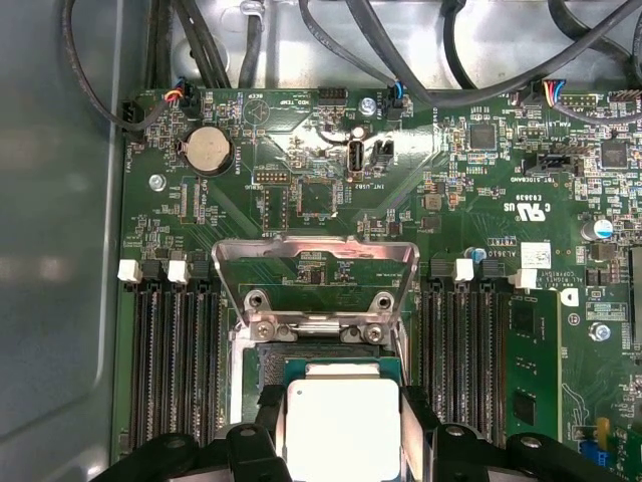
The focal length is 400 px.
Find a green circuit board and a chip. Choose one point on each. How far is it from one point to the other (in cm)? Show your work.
Green circuit board: pixel (457, 188), depth ≈ 17.6 cm
Chip: pixel (483, 133), depth ≈ 17.7 cm
Difference across the image ≈ 2.8 cm
Depth difference = 17.7 − 17.6 = 0.1 cm
Straight-line distance = √(difference across the image² + depth difference²) = √(2.8² + 0.1²) = 2.8 cm
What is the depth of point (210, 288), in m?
0.163
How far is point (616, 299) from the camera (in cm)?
17.1
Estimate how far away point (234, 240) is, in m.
0.174
